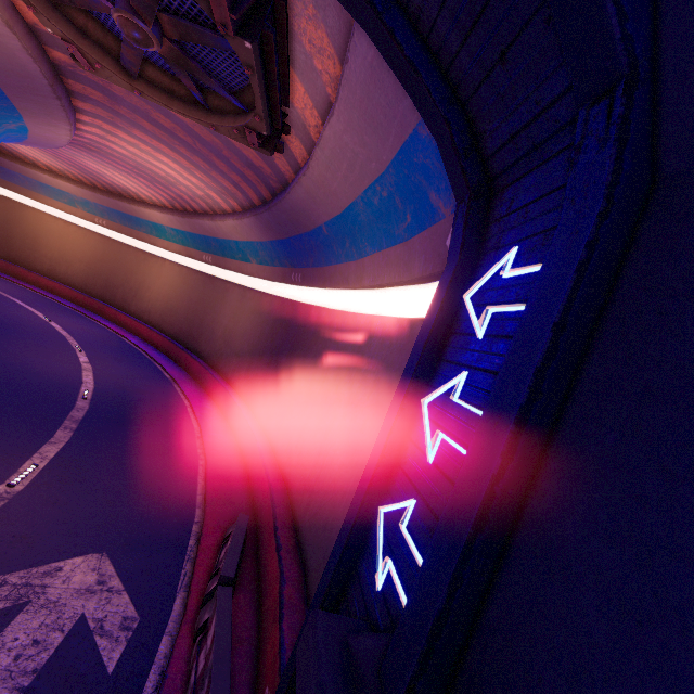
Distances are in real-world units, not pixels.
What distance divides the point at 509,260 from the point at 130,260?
39.5 metres

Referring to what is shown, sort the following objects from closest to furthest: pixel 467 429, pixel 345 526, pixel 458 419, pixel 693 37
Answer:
pixel 693 37 → pixel 467 429 → pixel 458 419 → pixel 345 526

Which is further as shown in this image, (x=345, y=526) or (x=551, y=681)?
(x=345, y=526)

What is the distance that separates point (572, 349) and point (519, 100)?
2752 mm

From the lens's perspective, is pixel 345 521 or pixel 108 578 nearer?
pixel 345 521

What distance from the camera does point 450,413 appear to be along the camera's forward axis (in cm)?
365

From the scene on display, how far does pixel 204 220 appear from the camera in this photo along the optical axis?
24.7 meters

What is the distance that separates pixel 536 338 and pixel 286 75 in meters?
8.51

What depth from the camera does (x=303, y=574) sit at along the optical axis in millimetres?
7961

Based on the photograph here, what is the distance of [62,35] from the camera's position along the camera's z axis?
8047mm

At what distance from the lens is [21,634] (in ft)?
19.5

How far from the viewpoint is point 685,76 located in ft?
6.98

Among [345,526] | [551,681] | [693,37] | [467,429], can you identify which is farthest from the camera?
[345,526]

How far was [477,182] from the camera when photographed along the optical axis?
4.38 metres

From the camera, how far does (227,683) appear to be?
216 inches

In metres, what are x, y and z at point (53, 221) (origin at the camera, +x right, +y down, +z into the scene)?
(-31.17, -13.31, 36.88)

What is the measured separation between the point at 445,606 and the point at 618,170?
10.4 feet

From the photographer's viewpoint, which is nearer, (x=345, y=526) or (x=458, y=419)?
(x=458, y=419)

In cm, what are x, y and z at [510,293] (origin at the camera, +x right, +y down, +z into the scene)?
(162, -53, 345)

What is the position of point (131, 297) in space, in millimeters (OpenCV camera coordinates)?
(-21032, -4821, 33906)

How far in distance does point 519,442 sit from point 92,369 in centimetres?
2331

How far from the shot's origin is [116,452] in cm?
1245

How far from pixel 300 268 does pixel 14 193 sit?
4083 centimetres
